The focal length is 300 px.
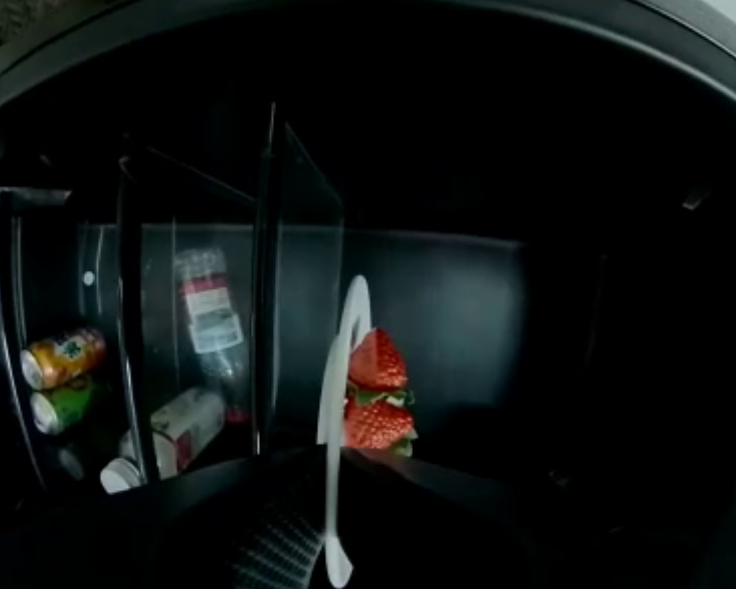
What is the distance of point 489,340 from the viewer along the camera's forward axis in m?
0.36

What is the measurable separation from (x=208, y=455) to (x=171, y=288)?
8.26 inches

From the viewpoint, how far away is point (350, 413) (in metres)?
0.14

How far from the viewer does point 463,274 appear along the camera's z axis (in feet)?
1.17

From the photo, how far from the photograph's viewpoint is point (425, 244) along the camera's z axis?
1.162 feet

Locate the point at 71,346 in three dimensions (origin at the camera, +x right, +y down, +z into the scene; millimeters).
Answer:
(-377, 67, 277)

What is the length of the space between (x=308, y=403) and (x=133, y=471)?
0.642 ft

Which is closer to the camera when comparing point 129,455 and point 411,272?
point 129,455

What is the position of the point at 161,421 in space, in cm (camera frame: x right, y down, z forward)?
(-21.8, 13.8, 26.4)

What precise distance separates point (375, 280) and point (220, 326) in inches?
7.53

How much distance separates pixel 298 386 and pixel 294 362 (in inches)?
1.16

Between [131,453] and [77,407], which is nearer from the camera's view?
[131,453]

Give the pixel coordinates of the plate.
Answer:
(338,403)

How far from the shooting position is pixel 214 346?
12.79 inches

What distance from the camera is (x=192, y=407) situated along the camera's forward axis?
30.2 centimetres

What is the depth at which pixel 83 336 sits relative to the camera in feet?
0.98

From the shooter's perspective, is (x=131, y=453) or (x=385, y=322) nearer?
(x=131, y=453)

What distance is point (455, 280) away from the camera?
1.169 ft
